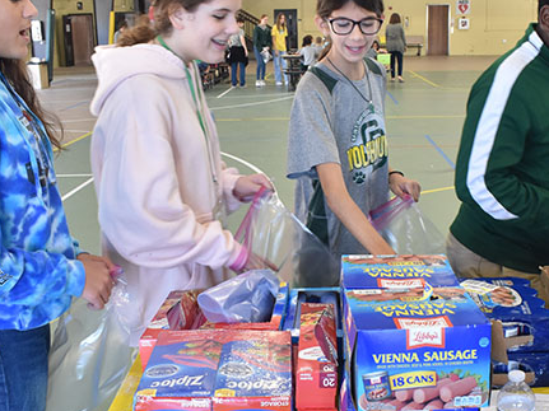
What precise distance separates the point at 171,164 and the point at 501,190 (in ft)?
2.81

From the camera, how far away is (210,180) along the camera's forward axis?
1780mm

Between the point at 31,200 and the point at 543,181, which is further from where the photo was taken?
the point at 543,181

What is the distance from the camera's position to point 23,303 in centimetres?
133

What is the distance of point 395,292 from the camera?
1.23 meters

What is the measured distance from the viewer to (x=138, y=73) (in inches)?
62.5

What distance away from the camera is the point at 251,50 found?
26.4 meters

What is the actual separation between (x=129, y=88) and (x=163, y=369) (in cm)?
69

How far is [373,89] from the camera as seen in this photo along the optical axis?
2.10 m

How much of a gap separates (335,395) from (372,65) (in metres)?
1.25

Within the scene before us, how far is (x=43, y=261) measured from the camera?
53.2 inches

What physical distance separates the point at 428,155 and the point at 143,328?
6.21 metres

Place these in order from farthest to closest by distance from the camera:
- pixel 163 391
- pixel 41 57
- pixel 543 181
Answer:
pixel 41 57, pixel 543 181, pixel 163 391

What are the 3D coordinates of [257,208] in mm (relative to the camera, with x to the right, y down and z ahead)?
(-50, 7, 1980)

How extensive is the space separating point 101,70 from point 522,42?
114 cm

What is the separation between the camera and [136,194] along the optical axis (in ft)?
4.99

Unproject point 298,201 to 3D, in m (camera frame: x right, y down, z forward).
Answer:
(0.08, -0.01, 2.17)

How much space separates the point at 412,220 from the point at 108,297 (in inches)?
40.1

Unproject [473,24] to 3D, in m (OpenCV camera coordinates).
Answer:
(8.04, -7.33, 26.78)

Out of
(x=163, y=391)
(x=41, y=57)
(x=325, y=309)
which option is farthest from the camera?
(x=41, y=57)

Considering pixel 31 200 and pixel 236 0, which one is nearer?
pixel 31 200

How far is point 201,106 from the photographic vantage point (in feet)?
6.09

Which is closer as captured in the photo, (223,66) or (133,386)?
(133,386)
